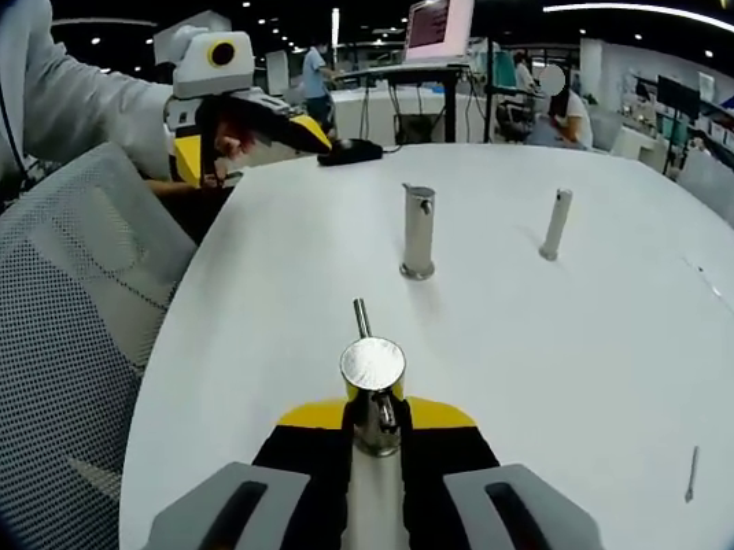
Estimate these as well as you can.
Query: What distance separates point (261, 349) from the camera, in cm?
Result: 16.7 cm
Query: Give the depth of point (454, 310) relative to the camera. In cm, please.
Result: 18.3 cm
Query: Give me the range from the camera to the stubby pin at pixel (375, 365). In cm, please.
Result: 9.3 cm
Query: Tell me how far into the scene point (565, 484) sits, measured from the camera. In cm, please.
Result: 8.4 cm
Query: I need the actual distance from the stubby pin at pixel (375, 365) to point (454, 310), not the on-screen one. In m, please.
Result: 0.105 m
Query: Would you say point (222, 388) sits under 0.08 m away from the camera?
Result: no
